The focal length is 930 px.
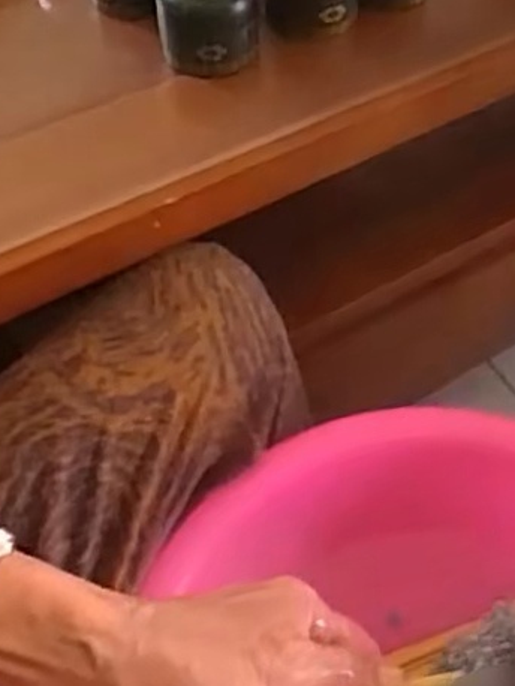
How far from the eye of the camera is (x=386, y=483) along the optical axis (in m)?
0.542

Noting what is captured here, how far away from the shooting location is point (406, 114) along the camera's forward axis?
496mm

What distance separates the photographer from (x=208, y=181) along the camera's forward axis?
0.466 meters

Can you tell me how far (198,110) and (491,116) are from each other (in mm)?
313

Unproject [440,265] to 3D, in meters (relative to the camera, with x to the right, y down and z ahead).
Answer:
(0.137, -0.058, 0.688)

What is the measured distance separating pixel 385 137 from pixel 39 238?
0.191 m

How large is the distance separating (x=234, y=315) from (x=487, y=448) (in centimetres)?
17.1

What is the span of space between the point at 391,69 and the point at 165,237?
0.160 meters

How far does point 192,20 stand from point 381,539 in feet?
1.023

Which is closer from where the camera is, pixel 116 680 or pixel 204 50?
pixel 116 680

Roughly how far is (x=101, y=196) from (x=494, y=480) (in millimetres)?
270

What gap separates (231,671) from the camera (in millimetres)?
330

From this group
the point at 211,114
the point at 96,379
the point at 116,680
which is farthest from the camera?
the point at 211,114

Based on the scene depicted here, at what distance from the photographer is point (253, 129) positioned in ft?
1.570

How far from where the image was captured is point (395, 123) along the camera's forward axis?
0.497 metres

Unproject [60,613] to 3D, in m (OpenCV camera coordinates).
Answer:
(-0.064, 0.088, 0.327)

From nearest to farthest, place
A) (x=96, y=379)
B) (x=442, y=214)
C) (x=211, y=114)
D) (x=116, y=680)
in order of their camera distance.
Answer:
1. (x=116, y=680)
2. (x=96, y=379)
3. (x=211, y=114)
4. (x=442, y=214)

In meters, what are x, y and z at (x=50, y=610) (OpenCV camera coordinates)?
(-0.067, 0.087, 0.327)

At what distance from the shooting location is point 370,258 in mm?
669

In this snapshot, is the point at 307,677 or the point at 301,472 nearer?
the point at 307,677

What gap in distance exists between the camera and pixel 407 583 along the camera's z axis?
1.821 feet

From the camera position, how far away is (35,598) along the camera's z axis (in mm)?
327

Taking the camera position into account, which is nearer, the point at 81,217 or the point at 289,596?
the point at 289,596
